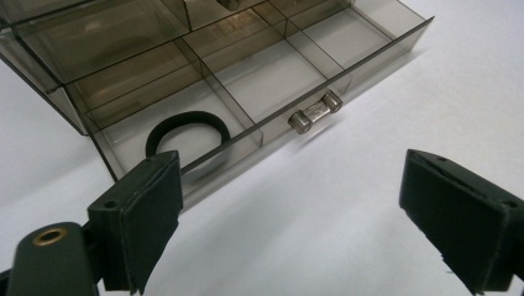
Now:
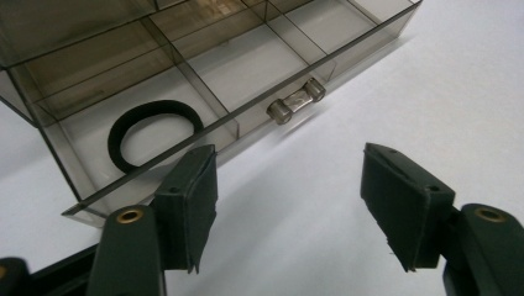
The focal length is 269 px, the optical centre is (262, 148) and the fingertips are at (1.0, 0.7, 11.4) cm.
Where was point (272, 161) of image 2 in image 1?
[292, 167]
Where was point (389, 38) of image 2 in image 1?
[403, 52]
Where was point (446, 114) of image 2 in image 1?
[458, 124]
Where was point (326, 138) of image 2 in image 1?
[343, 147]
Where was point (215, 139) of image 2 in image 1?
[240, 147]
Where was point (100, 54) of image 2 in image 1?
[139, 71]
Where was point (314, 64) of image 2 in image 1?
[332, 78]
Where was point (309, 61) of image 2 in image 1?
[326, 74]
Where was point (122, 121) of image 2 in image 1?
[158, 130]
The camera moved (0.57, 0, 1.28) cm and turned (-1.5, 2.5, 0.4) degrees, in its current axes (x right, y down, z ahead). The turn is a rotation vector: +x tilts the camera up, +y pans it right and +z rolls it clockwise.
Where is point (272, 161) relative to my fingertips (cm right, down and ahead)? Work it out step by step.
Same point in image 1: (292, 167)
Lens distortion: small
Without the rotation = (292, 167) rotated by (1.5, -2.5, -0.4) degrees = (280, 160)
Parallax in x = 280 − 272 = 8 px, too small to triangulate
Estimated depth ≈ 14.7 cm
Right of the camera = (x − centre x) × depth / focal length = (272 − 262) × 14.7 / 269 = 0.5 cm
Down from the camera = (y − centre y) × depth / focal length = (161 − 148) × 14.7 / 269 = 0.7 cm
Offset = (right, down, depth) − fingertips = (0.5, 0.7, 14.7) − (1.0, 0.7, 11.4) = (-0.5, 0.0, 3.3) cm
Between the fingers? no
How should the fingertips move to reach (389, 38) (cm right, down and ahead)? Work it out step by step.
Same point in image 1: (403, 52)
Lens distortion: small
Without the rotation = (403, 52) rotated by (1.5, -2.5, -0.4) degrees = (389, 45)
Parallax in y = 45 − 38 = 7 px, too small to triangulate
Estimated depth ≈ 18.9 cm
Right of the camera = (x − centre x) × depth / focal length = (389 − 262) × 18.9 / 269 = 8.9 cm
Down from the camera = (y − centre y) × depth / focal length = (38 − 148) × 18.9 / 269 = -7.7 cm
Offset = (right, down, depth) − fingertips = (8.9, -7.7, 18.9) − (1.0, 0.7, 11.4) = (7.9, -8.4, 7.5) cm
Between the fingers? no
